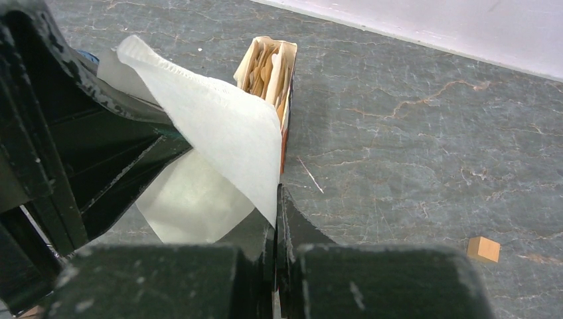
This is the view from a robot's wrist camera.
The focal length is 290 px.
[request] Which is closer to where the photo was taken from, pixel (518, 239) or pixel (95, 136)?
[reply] Pixel (95, 136)
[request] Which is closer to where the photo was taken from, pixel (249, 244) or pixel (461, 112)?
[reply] Pixel (249, 244)
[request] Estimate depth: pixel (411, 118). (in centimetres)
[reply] 46.7 centimetres
